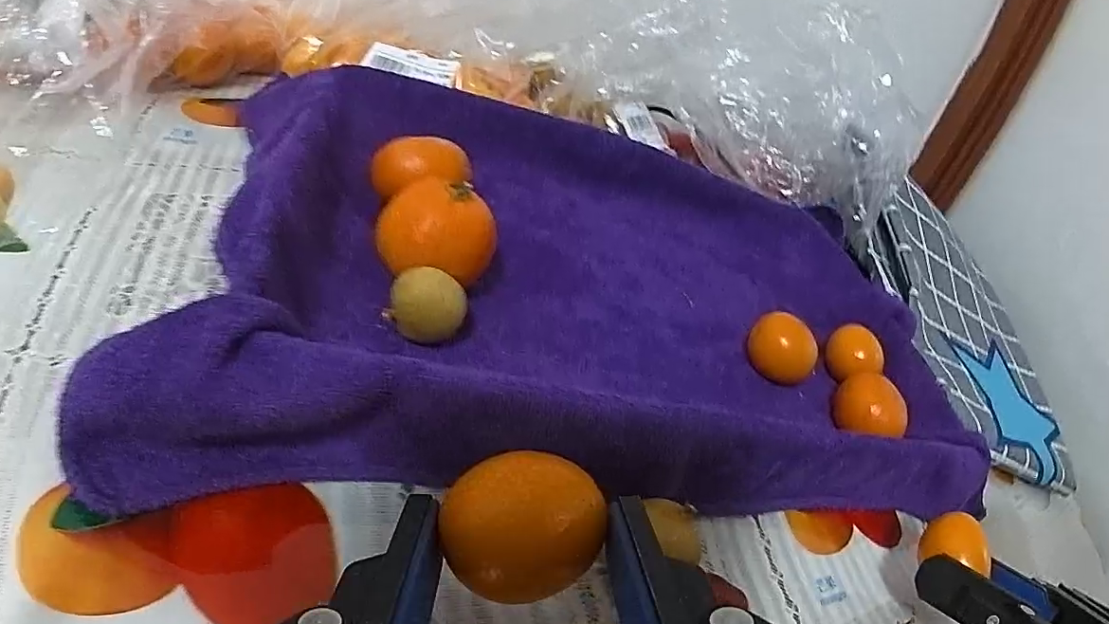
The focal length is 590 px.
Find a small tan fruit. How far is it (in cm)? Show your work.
Location: (429, 306)
Edges: (428, 266), (428, 343)
Size in pixels = 343 - 266 = 77 px
Physical size ≈ 2.4 cm
Depth = focal length · physical size / size in pixels = 590 · 2.4 / 77 = 18.4 cm
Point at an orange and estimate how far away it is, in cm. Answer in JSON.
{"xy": [524, 520], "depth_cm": 10.7}
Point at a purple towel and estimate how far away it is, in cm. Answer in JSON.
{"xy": [635, 267], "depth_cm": 28.1}
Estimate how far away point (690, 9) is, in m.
0.37
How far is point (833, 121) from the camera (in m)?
0.36
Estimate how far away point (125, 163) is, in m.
0.20
